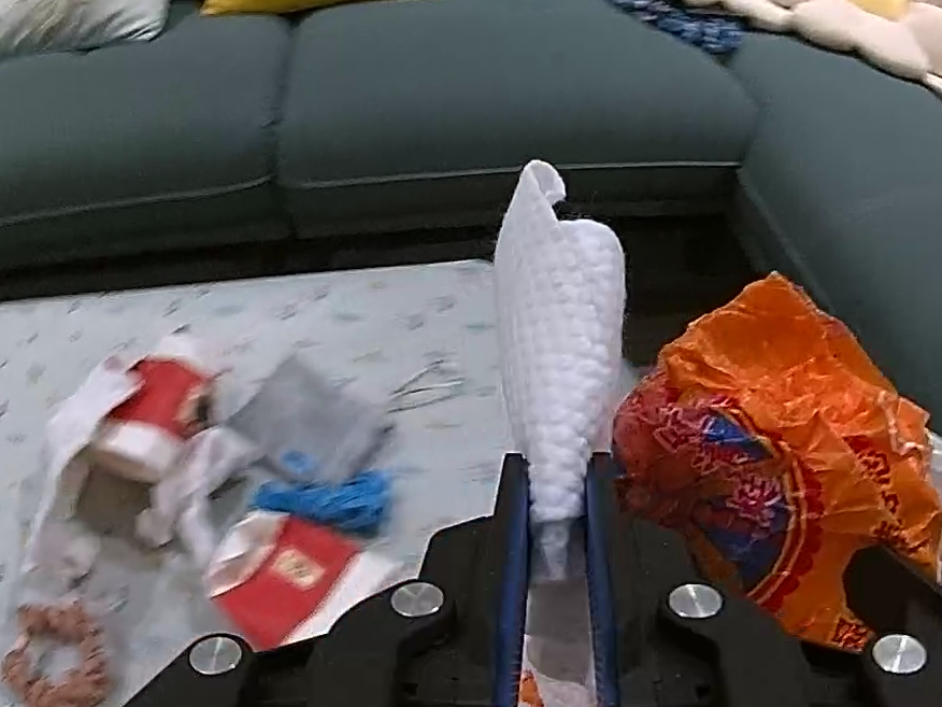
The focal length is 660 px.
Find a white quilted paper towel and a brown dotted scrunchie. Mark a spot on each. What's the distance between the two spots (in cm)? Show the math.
White quilted paper towel: pixel (556, 268), depth ≈ 13.8 cm
Brown dotted scrunchie: pixel (67, 623), depth ≈ 26.2 cm
Offset in the image plane ≈ 33.1 cm
Depth offset = 26.2 − 13.8 = 12.4 cm
Distance = √(offset in the image plane² + depth offset²) = √(33.1² + 12.4²) = 35.3 cm
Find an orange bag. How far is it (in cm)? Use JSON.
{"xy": [766, 438], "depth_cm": 14.2}
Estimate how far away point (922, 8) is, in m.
1.139
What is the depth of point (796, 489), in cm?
13.8
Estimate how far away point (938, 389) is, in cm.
63.0
